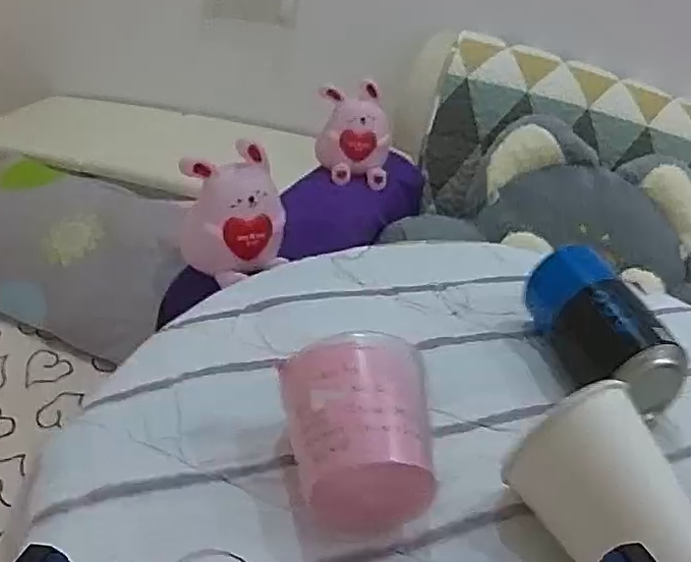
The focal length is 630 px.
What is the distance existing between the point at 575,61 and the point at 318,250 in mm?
679

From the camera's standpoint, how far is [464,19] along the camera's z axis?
3.846 feet

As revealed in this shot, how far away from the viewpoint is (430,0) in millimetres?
1180

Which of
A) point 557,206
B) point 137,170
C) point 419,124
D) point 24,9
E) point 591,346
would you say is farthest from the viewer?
point 24,9

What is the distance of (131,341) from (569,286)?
752 millimetres

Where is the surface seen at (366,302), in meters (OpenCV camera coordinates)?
(0.014, 0.014, 0.408)

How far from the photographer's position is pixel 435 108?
1083mm

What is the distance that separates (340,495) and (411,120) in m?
0.965

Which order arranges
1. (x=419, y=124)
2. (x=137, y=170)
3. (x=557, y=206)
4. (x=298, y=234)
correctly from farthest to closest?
(x=137, y=170) → (x=419, y=124) → (x=557, y=206) → (x=298, y=234)

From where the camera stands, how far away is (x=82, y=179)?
3.801 ft

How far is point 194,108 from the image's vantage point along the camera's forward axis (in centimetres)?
150.9

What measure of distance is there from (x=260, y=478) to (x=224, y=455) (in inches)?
0.84

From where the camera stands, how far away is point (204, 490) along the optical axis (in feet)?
0.850

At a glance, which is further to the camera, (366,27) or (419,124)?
(366,27)

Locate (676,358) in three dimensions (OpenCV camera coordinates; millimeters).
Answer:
(186, 38, 315)

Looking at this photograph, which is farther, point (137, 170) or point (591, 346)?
point (137, 170)

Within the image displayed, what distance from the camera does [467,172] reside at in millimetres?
1054

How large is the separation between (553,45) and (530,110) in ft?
0.715

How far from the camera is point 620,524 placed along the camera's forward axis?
0.721ft

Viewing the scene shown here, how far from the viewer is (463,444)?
30.8 centimetres

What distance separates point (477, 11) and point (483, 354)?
989 mm

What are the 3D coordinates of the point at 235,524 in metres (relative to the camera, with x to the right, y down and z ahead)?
(-0.046, 0.101, 0.246)

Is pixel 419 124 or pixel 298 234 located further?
pixel 419 124
